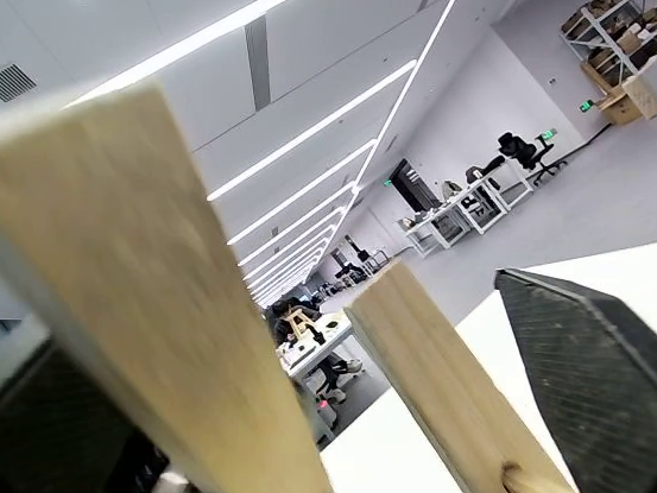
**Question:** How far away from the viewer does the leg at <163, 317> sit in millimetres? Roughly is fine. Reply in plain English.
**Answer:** Somewhere near 60 millimetres.

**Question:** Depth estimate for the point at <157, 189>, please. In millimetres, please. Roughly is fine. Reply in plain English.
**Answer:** It's roughly 61 millimetres from the lens.

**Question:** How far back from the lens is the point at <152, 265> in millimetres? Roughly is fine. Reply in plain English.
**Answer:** It's about 59 millimetres away.

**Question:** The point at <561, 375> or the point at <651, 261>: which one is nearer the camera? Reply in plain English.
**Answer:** Should be the point at <561, 375>.

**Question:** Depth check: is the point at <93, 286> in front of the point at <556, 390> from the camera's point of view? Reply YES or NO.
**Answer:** YES

